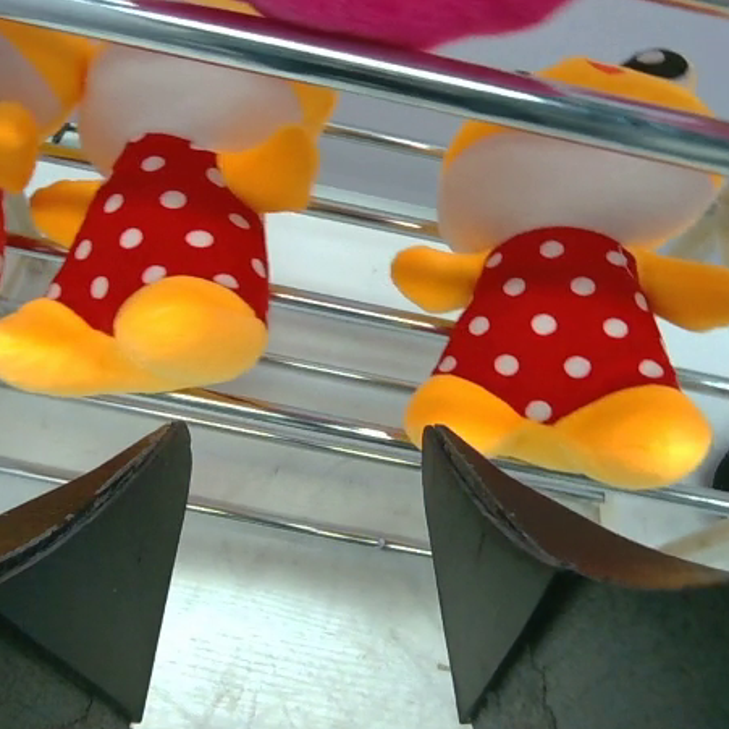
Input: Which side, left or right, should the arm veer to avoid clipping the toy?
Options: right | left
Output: right
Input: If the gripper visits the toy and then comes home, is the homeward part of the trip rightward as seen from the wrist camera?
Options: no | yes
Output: yes
